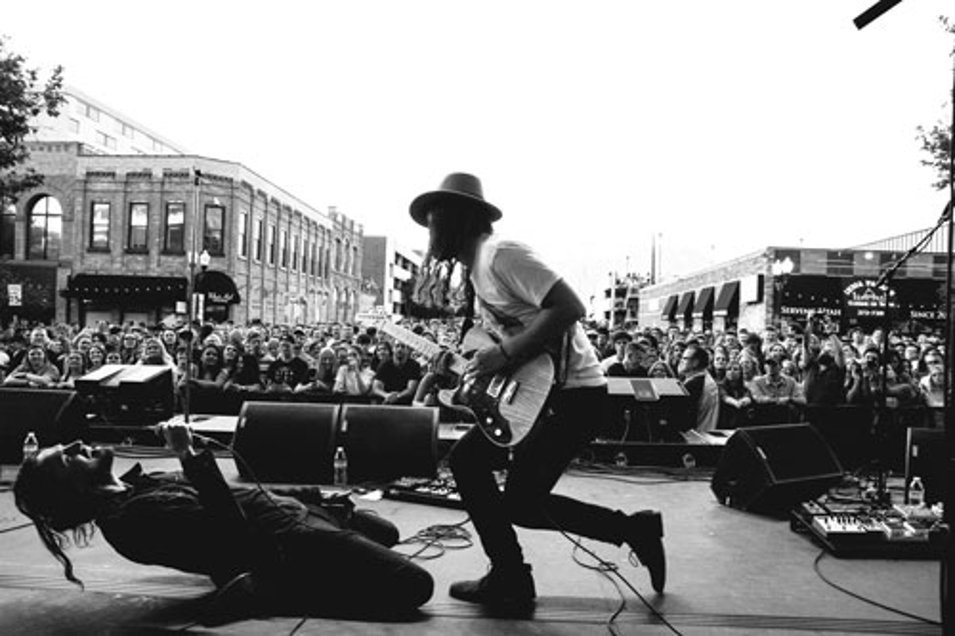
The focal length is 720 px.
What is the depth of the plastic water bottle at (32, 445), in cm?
655.9
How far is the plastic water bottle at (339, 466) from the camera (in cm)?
643.0
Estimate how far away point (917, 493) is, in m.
6.18
